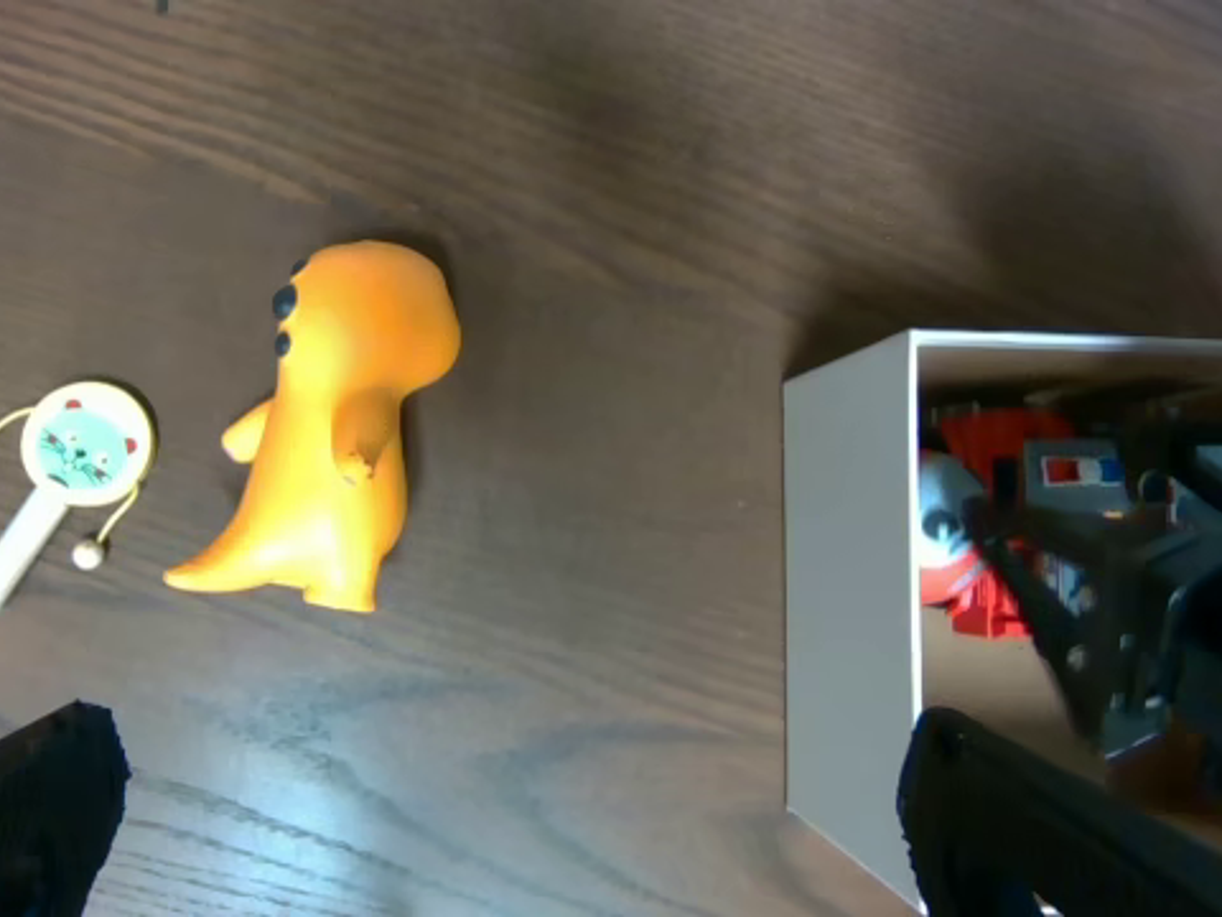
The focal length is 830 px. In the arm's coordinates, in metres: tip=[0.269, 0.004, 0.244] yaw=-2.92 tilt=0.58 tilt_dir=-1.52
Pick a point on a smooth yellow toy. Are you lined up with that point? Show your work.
Smooth yellow toy: at (367, 342)
Where the gripper would land: (433, 607)
Gap right in the picture ≈ -0.027 m
Gap up in the picture ≈ 0.096 m
Picture right, in the arm's axes = (cos(yaw), sin(yaw)) = (cos(-2.92), sin(-2.92)) = (-0.976, -0.220)
Picture up, in the arm's axes = (-sin(yaw), cos(yaw)) = (0.220, -0.976)
Move = gap right × picture right + gap up × picture up = -0.027 × (-0.976, -0.220) + 0.096 × (0.220, -0.976) = (0.047, -0.088) m
Target = tip + move = (0.269, 0.004) + (0.047, -0.088) = (0.316, -0.084) m
Length of the move = √(0.047² + (-0.088)²) = 0.100 m
Lined up (within 0.02 m)? 0.100 ≥ 0.02, so no
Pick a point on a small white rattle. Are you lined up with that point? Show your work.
Small white rattle: at (90, 429)
Where the gripper would land: (433, 607)
Gap right in the picture ≈ -0.141 m
Gap up in the picture ≈ 0.072 m
Picture right, in the arm's axes = (cos(yaw), sin(yaw)) = (cos(-2.92), sin(-2.92)) = (-0.976, -0.220)
Picture up, in the arm's axes = (-sin(yaw), cos(yaw)) = (0.220, -0.976)
Move = gap right × picture right + gap up × picture up = -0.141 × (-0.976, -0.220) + 0.072 × (0.220, -0.976) = (0.153, -0.039) m
Target = tip + move = (0.269, 0.004) + (0.153, -0.039) = (0.422, -0.035) m
Length of the move = √(0.153² + (-0.039)²) = 0.158 m
Lined up (within 0.02 m)? 0.158 ≥ 0.02, so no
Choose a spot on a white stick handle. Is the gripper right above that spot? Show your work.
White stick handle: at (39, 518)
Where the gripper would land: (433, 607)
Gap right in the picture ≈ -0.158 m
Gap up in the picture ≈ 0.036 m
Picture right, in the arm's axes = (cos(yaw), sin(yaw)) = (cos(-2.92), sin(-2.92)) = (-0.976, -0.220)
Picture up, in the arm's axes = (-sin(yaw), cos(yaw)) = (0.220, -0.976)
Move = gap right × picture right + gap up × picture up = -0.158 × (-0.976, -0.220) + 0.036 × (0.220, -0.976) = (0.162, 0.000) m
Target = tip + move = (0.269, 0.004) + (0.162, 0.000) = (0.431, 0.004) m
Length of the move = √(0.162² + 0.000²) = 0.162 m
Lined up (within 0.02 m)? 0.162 ≥ 0.02, so no
